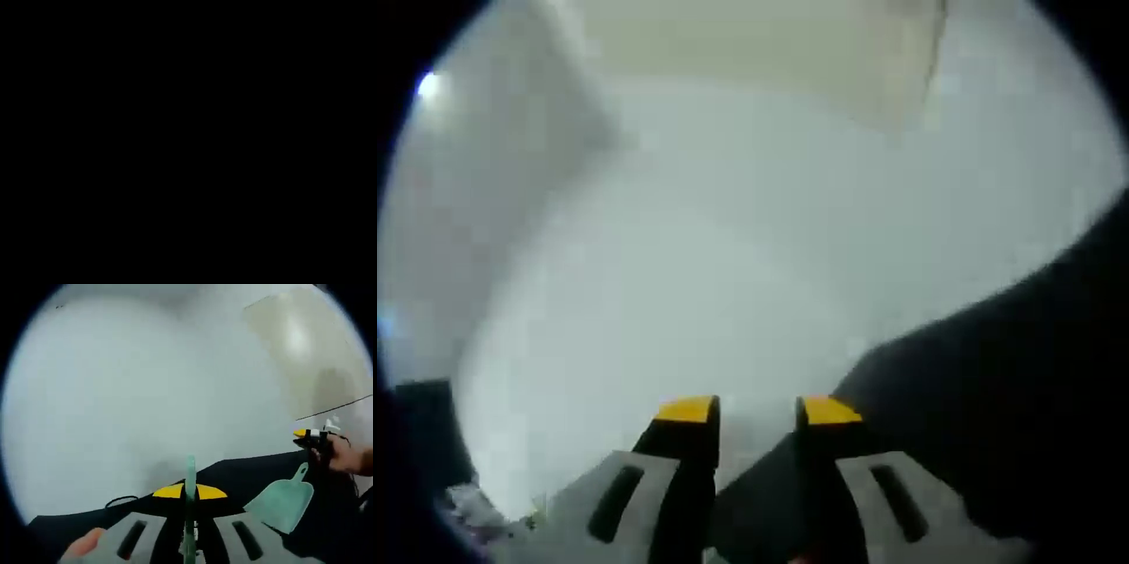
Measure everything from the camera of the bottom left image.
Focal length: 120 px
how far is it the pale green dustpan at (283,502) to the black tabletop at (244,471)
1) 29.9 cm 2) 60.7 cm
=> 1
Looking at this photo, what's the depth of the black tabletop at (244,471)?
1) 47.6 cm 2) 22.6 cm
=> 1
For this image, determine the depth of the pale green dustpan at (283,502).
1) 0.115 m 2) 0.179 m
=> 2
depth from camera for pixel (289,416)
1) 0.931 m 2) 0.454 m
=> 2
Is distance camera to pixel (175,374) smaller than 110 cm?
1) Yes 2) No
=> 1
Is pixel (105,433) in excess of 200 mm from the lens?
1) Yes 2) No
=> 1
